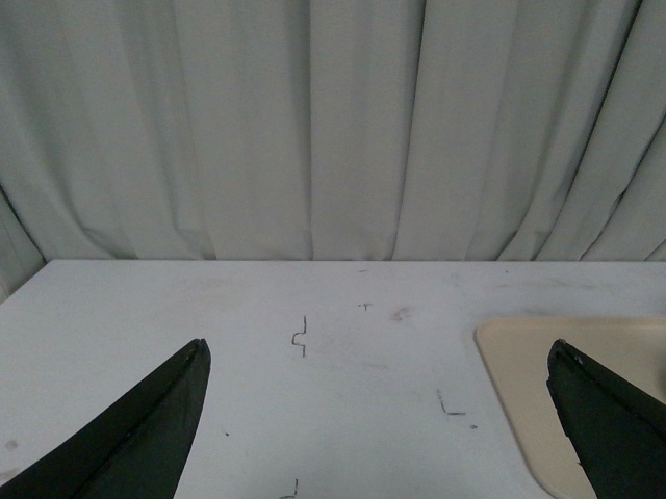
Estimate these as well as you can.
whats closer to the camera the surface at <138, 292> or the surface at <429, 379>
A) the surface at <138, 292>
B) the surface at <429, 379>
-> B
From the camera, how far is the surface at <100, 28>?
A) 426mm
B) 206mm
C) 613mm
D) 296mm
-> A
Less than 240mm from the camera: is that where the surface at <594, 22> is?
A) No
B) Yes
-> A
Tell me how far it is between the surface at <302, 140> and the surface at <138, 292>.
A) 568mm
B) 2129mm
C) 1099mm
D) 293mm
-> D
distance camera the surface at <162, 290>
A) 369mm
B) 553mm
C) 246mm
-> B
